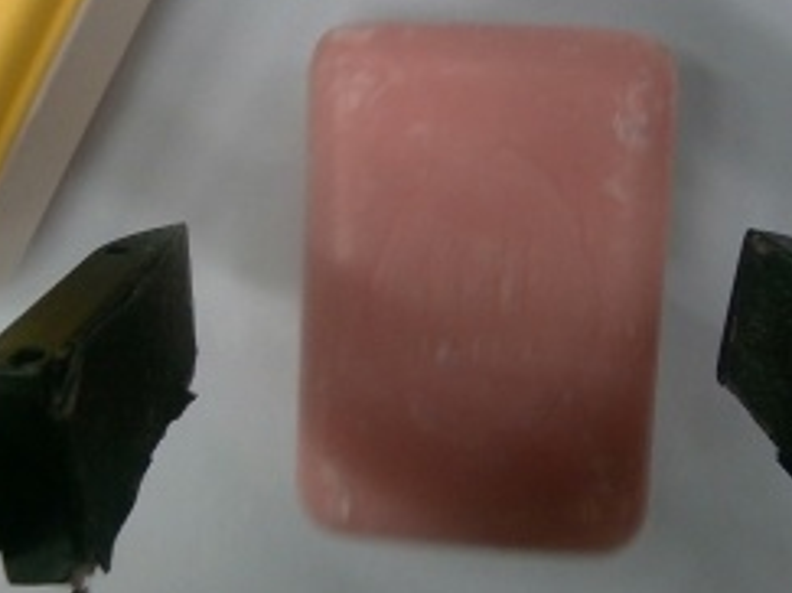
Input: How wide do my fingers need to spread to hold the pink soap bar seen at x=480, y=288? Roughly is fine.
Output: 5 cm
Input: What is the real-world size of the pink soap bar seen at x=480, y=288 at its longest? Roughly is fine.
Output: 7 cm
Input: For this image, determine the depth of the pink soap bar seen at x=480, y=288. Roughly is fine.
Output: 10 cm
